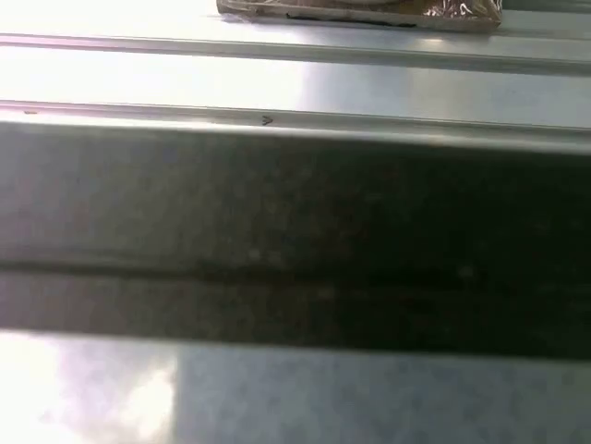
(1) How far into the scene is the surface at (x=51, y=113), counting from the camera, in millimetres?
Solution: 205
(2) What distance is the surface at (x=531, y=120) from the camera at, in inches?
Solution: 8.0
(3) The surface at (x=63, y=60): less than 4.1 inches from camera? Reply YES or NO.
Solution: NO
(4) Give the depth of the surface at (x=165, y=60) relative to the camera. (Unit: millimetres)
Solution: 208
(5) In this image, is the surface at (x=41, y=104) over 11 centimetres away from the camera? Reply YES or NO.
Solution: YES
